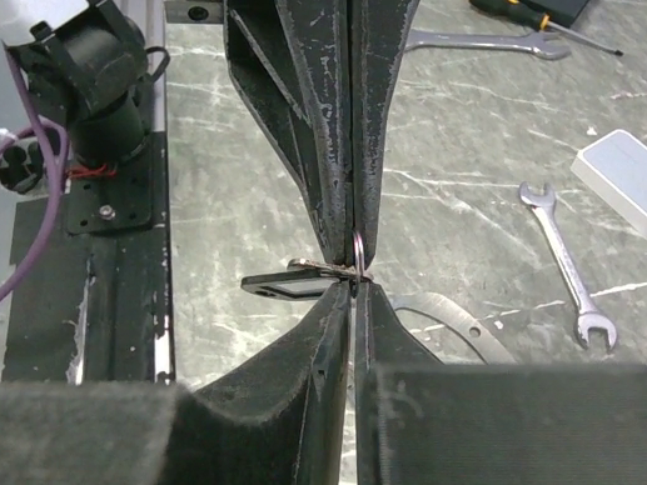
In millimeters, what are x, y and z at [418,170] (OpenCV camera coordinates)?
(93, -70, 522)

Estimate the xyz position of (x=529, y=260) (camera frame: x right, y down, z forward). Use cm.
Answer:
(18.3, 1.6, 46.5)

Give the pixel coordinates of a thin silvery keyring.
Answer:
(358, 253)

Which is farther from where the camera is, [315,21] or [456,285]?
[456,285]

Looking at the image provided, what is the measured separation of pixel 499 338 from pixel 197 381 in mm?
236

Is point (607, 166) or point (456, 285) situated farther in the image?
point (607, 166)

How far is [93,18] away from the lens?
41.6cm

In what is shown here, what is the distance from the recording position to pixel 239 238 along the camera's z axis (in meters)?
0.484

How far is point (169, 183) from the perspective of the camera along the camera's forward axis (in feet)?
1.704

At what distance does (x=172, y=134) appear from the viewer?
0.554m

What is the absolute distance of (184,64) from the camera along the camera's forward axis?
612 mm

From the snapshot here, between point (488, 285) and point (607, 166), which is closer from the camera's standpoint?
point (488, 285)

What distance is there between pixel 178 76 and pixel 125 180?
0.155m

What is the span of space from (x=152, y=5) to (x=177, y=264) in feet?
1.215

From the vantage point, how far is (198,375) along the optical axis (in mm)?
419

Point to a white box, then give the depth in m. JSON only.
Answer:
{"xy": [635, 179], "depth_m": 0.485}

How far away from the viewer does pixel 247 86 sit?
0.172 m

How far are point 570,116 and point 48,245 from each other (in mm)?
522

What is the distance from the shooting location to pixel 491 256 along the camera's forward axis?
1.531ft

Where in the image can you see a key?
[288,285]
